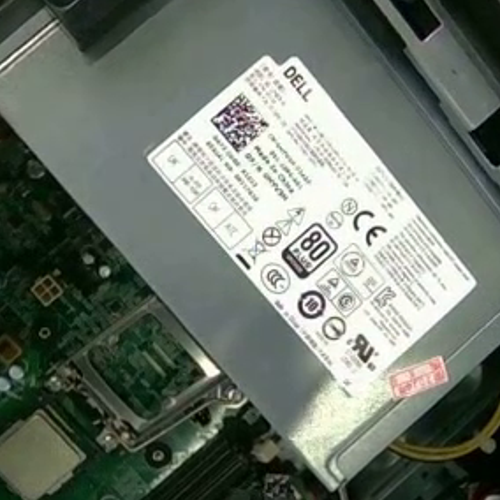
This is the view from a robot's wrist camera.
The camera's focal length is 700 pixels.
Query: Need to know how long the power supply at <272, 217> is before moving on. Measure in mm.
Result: Best guess, 117 mm.
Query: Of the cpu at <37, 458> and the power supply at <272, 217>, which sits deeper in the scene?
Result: It would be the cpu.
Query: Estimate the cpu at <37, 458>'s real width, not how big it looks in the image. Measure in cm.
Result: Probably around 3.3 cm.
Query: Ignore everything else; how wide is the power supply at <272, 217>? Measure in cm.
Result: I'd say 8.0 cm.
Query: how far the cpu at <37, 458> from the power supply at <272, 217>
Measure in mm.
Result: The distance is about 190 mm.
